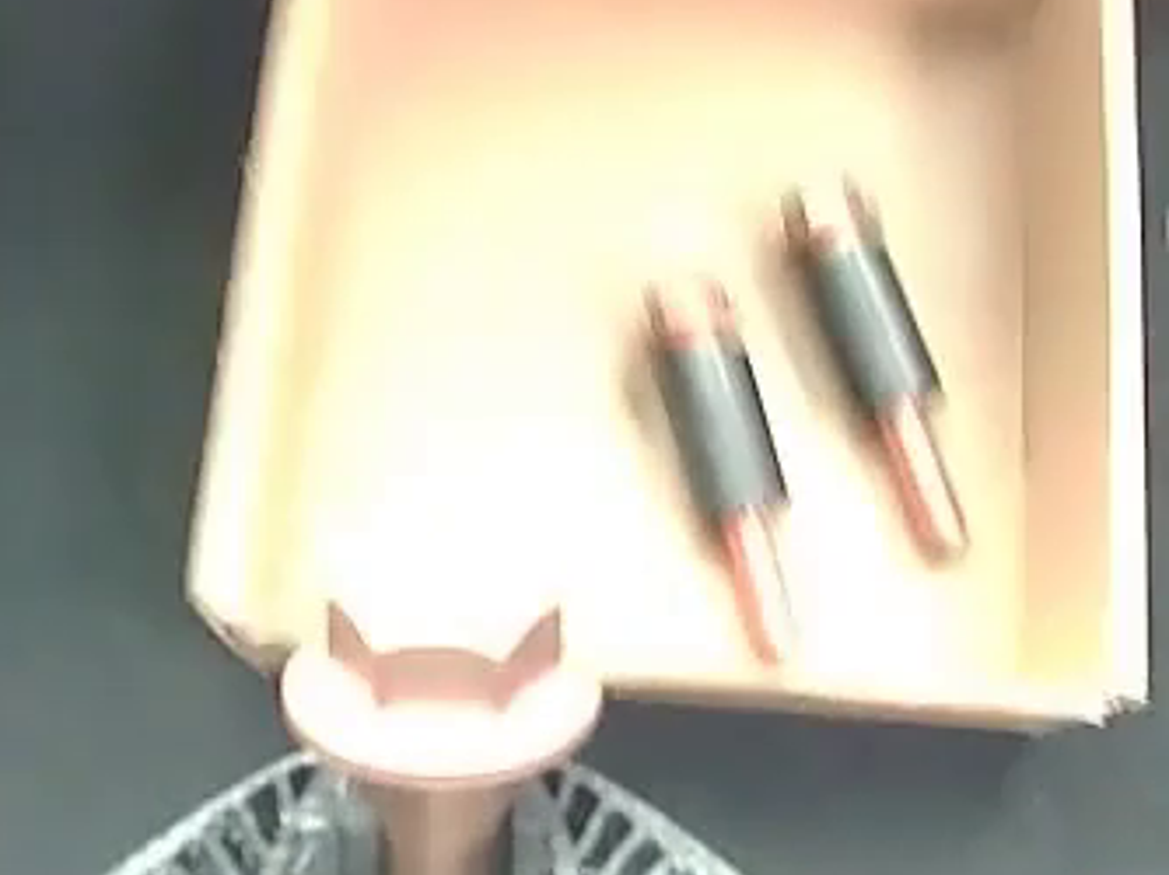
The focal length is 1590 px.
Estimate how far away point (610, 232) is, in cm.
31.8
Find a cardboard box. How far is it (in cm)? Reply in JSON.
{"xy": [551, 50], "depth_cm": 32.6}
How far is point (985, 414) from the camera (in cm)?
31.1
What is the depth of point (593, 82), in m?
0.325
